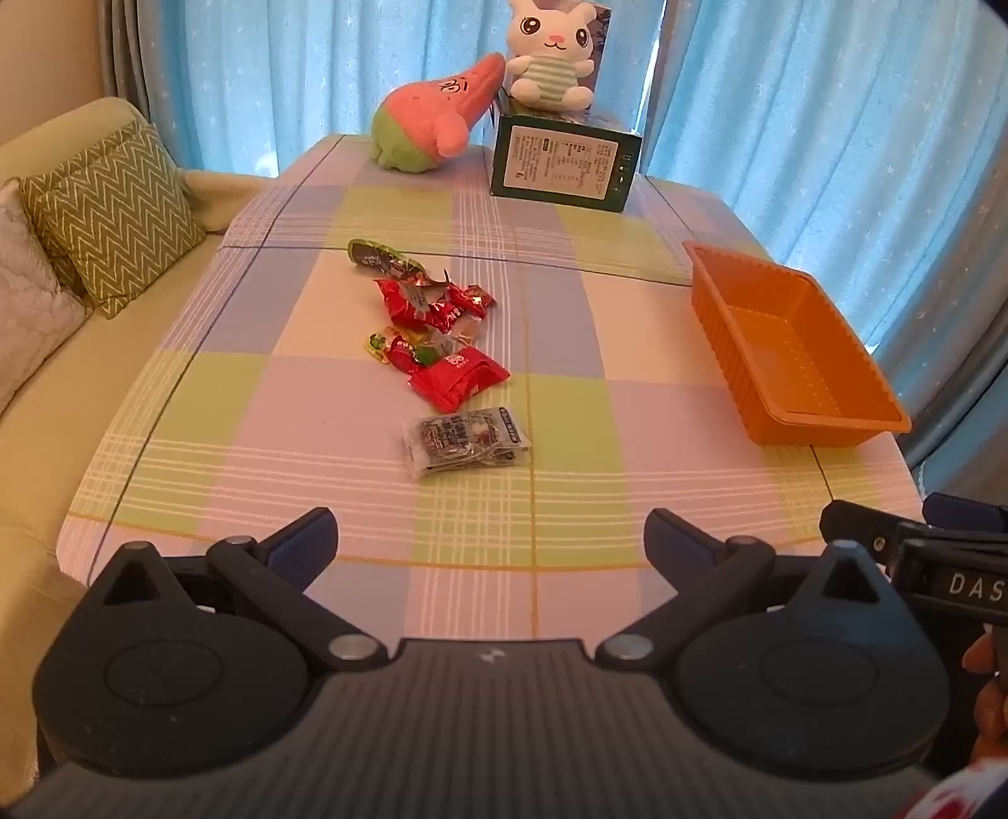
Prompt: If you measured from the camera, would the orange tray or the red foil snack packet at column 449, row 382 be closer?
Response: The red foil snack packet.

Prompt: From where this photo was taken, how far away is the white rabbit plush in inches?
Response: Roughly 19.9 inches.

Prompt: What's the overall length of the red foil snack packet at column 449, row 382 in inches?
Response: Roughly 2.4 inches.

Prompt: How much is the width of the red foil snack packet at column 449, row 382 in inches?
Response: Roughly 1.4 inches.

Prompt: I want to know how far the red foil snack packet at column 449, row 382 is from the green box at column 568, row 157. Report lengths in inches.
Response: Roughly 16.8 inches.

